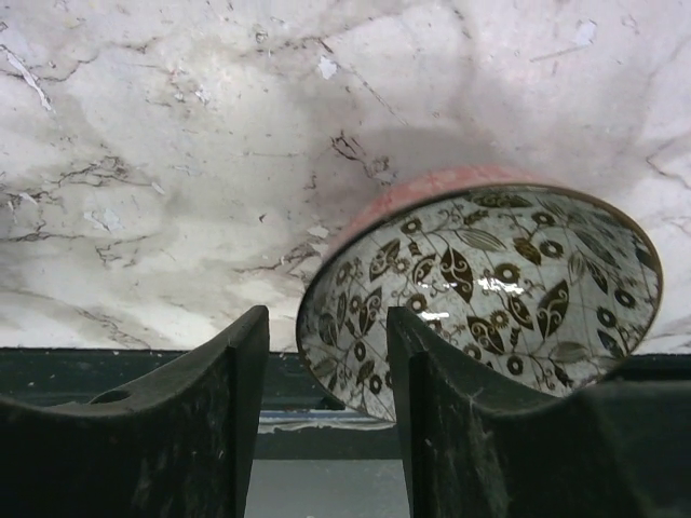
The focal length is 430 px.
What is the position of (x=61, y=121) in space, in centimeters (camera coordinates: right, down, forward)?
(-10.3, -5.0, 15.1)

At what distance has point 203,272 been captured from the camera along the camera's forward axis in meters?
0.20

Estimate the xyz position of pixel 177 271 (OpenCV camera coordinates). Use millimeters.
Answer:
(-79, 5, 198)

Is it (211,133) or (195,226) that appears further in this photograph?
(195,226)

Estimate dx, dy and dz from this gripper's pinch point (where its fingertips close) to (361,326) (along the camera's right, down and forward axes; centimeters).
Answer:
(1.3, 0.9, 3.1)

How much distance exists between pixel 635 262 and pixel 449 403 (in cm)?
9.8

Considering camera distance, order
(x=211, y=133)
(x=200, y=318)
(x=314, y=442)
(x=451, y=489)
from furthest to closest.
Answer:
(x=314, y=442)
(x=200, y=318)
(x=211, y=133)
(x=451, y=489)

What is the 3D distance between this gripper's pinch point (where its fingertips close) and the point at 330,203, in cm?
4.9

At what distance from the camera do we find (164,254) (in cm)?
19.1

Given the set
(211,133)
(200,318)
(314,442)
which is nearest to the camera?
(211,133)

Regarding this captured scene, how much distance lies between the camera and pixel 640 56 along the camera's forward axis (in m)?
0.14

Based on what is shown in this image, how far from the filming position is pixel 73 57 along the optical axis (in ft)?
0.45

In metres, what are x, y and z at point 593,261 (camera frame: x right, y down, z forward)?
(0.087, 0.000, 0.149)

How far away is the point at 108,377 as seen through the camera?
0.828ft

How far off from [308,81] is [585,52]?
0.300 ft

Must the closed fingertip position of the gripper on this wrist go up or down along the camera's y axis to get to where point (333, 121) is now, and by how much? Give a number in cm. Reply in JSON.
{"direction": "up", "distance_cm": 6.8}

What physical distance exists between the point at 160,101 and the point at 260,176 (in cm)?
4.3

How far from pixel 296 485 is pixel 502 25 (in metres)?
0.35

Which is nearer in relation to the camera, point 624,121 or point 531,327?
point 624,121

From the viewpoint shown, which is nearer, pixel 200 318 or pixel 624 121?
pixel 624 121

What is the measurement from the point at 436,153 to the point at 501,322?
0.08 m

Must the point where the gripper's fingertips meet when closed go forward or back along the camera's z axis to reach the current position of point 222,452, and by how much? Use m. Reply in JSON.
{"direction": "back", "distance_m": 0.059}

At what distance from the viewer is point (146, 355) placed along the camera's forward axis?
238mm

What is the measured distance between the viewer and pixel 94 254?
0.19 meters

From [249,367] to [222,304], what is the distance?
0.10m

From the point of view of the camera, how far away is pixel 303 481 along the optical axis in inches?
13.45

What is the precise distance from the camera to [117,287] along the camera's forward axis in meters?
0.20
